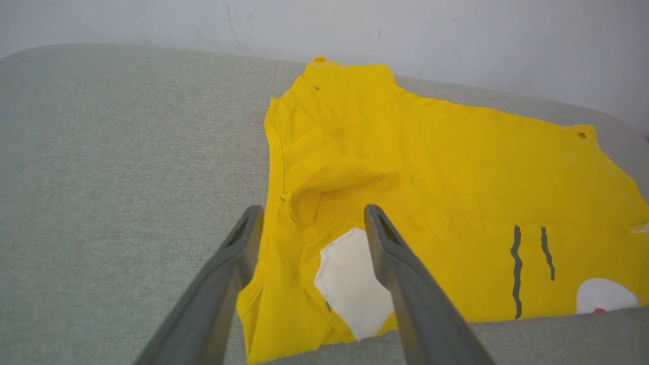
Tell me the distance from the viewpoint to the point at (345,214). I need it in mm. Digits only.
202
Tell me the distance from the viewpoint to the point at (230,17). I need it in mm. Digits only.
425
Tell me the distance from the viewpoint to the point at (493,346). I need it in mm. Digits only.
177
